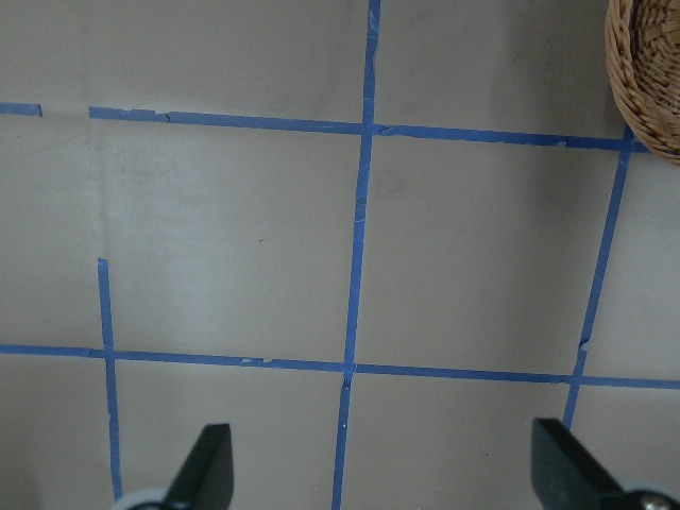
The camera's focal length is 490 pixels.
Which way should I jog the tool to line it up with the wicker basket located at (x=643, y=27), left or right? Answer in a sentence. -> From the hand's current position, the wicker basket located at (x=643, y=27) is to the right.
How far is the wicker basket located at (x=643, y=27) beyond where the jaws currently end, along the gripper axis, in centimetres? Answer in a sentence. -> The gripper's remaining advance to be level with the wicker basket located at (x=643, y=27) is 27.2 cm.
